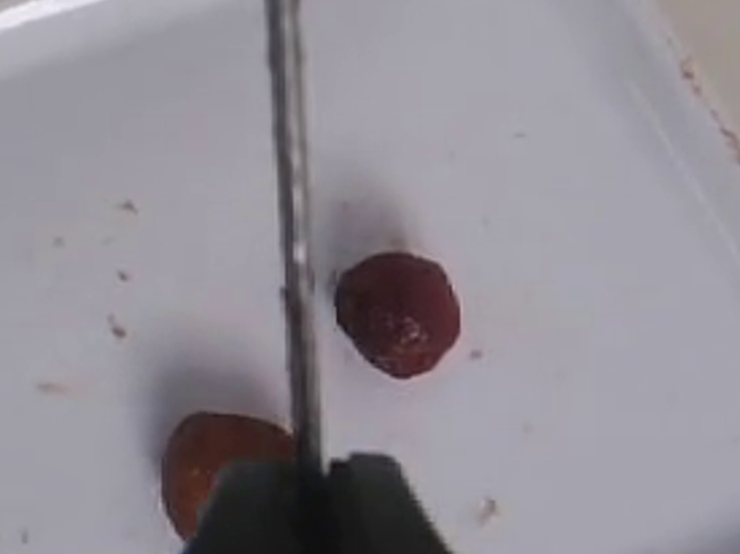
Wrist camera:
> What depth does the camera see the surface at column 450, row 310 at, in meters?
0.27m
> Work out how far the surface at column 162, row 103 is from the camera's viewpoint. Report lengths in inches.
12in
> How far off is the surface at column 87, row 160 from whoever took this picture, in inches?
12in
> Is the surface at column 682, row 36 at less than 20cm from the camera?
no
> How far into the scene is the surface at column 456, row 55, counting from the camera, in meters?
0.31m
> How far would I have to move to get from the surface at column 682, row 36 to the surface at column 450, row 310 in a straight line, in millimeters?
100mm
